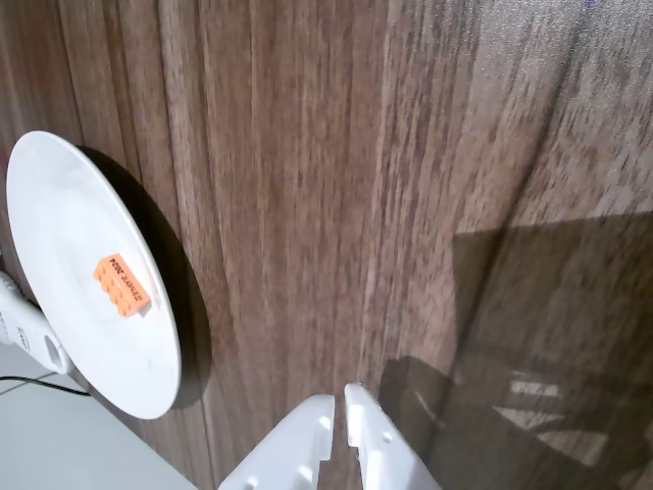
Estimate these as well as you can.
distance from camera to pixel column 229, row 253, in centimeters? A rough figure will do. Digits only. 18
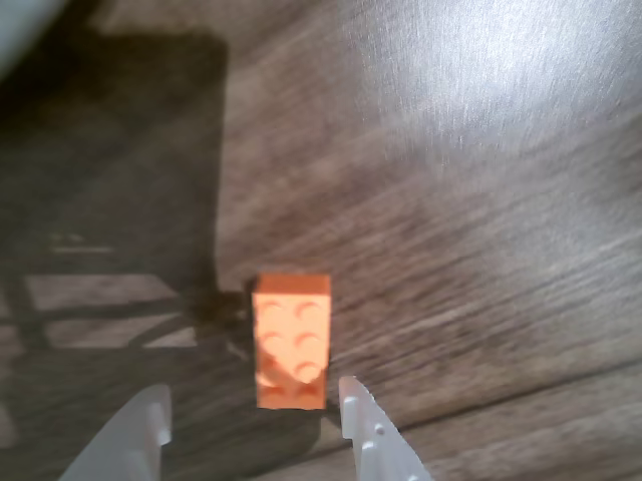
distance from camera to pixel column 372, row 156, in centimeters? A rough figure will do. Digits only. 9
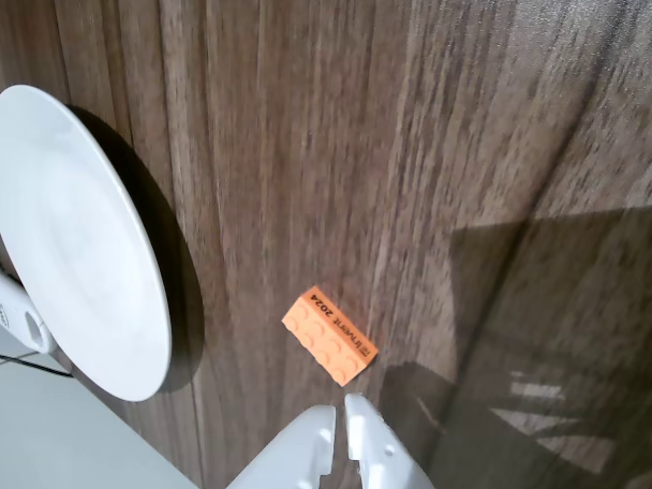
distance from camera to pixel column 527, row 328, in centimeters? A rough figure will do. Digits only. 11
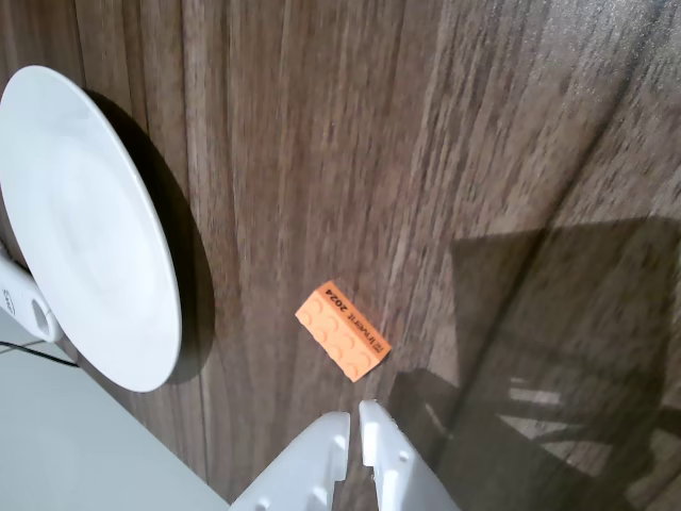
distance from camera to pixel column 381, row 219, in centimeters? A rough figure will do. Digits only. 13
